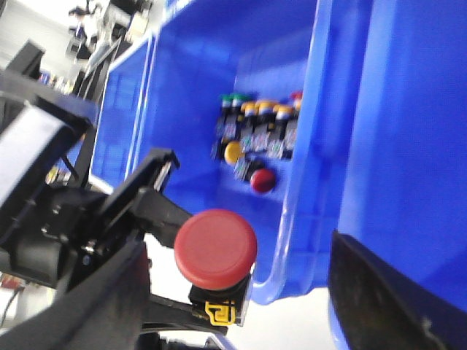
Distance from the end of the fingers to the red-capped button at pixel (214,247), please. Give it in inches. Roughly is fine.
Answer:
approx. 2 inches
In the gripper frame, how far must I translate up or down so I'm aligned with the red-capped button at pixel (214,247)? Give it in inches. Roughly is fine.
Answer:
down: 1 inch
